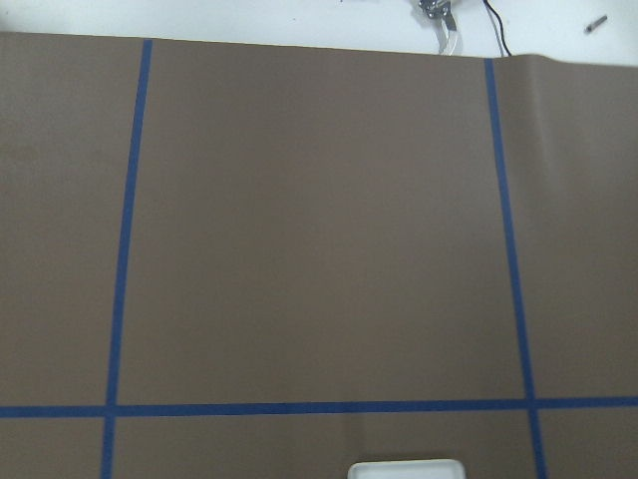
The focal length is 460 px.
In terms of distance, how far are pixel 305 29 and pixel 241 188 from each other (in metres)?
0.313

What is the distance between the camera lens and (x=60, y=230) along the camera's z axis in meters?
0.465

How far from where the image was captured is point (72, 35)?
0.522 meters

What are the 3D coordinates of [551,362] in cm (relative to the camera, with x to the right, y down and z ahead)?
(23.4, 12.1, 46.6)

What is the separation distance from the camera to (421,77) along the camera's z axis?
0.541m

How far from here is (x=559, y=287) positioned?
48.7 centimetres

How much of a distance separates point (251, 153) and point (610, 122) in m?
0.420

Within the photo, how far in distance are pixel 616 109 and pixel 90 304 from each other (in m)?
0.623

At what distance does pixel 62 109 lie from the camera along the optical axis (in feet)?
1.635

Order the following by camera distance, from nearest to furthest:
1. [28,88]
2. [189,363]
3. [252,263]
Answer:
1. [189,363]
2. [252,263]
3. [28,88]

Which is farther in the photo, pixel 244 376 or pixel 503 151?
pixel 503 151

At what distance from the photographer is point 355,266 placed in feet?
1.565

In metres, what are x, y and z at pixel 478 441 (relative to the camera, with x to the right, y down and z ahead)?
(0.152, 0.190, 0.442)

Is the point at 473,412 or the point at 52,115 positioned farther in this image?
the point at 52,115

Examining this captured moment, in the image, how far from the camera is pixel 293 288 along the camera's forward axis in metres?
0.467

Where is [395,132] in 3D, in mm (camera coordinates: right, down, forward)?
(85, -123, 520)

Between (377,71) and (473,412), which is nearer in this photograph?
(473,412)

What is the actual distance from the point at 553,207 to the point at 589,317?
0.123 meters

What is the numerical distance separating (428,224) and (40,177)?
40.7 cm

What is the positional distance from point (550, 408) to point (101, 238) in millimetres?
477

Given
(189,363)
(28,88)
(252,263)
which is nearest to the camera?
(189,363)

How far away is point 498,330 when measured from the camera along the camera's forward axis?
0.471 meters

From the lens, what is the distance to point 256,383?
441 millimetres
